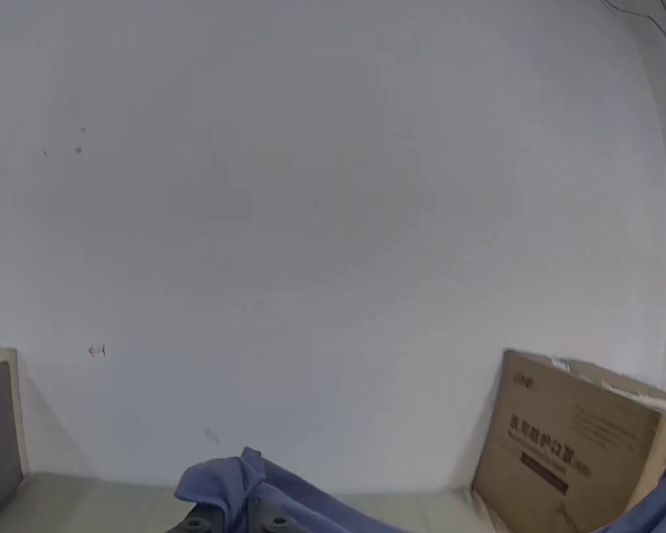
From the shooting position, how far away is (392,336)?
3.350 ft

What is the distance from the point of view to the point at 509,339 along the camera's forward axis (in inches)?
45.15

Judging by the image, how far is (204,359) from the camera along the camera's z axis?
87.1 cm

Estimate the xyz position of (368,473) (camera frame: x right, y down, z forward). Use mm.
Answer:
(139, 617, 1001)

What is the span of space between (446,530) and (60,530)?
3.386ft

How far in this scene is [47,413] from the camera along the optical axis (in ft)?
2.393

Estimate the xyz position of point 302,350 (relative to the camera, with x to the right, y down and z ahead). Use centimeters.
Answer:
(-7.7, 22.2, 94.7)

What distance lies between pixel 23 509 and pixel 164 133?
1.057 metres

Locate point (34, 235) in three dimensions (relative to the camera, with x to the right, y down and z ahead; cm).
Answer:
(-76.8, -13.1, 74.4)

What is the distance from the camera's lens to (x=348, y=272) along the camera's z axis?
985 millimetres

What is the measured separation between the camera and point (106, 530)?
558 mm

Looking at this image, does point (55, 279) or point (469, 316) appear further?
point (469, 316)

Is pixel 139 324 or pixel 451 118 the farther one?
pixel 451 118

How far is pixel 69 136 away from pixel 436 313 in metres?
1.139

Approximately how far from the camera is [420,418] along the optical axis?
3.447ft

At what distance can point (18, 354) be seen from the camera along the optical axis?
71.2 cm

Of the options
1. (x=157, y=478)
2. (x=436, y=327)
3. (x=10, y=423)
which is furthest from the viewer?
(x=436, y=327)

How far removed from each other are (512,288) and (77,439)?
1.427 m

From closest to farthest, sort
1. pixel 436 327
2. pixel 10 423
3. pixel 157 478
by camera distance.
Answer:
1. pixel 10 423
2. pixel 157 478
3. pixel 436 327

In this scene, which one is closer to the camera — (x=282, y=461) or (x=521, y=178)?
(x=282, y=461)

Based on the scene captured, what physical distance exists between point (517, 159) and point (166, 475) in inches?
59.19

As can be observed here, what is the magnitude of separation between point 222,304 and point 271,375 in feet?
0.754

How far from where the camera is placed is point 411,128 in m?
1.048
